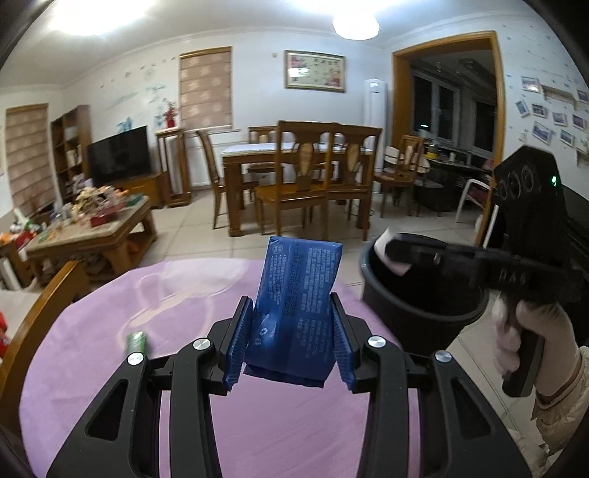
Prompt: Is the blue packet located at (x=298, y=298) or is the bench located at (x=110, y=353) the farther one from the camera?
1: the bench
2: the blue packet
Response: 1

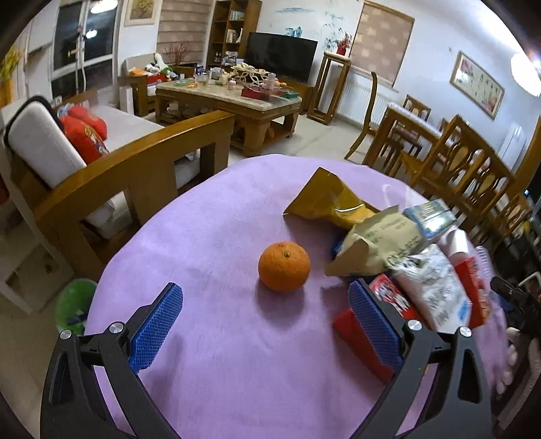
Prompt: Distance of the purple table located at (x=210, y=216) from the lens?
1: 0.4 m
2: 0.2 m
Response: 2

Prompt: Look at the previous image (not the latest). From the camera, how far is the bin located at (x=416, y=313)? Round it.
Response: 0.3 m.

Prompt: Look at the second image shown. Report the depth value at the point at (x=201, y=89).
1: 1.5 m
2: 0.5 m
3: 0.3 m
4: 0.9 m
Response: 1

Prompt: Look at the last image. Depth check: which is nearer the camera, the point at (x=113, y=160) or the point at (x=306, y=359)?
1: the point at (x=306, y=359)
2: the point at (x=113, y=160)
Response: 1

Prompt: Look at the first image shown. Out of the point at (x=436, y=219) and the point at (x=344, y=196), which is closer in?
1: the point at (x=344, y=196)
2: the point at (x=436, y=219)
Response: 1

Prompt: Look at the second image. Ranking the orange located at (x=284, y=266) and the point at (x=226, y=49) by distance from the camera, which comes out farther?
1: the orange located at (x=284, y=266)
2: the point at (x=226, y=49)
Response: 2

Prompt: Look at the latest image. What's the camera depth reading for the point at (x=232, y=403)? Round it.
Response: 0.1 m.

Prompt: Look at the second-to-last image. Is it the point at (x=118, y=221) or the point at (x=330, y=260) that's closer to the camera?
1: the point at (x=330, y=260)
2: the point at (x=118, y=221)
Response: 1

